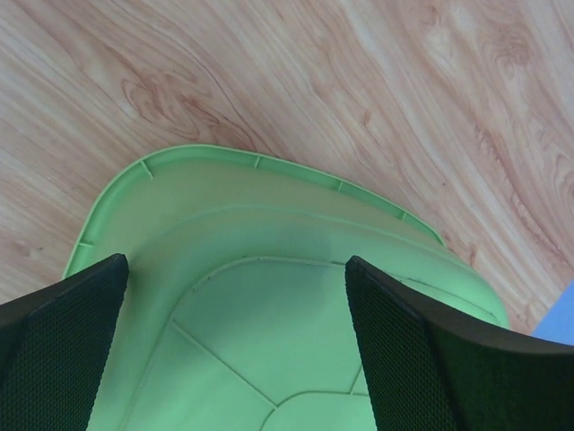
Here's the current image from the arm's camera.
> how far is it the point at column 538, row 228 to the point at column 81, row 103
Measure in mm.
375mm or so.
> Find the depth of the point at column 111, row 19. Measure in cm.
Looks like 17.3cm.
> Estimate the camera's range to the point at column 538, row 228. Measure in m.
Roughly 0.360m.
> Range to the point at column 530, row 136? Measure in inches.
It's 12.7in away.
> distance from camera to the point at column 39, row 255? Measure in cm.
It's roughly 18.5cm from the lens.
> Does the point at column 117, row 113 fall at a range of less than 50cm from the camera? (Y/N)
Y.
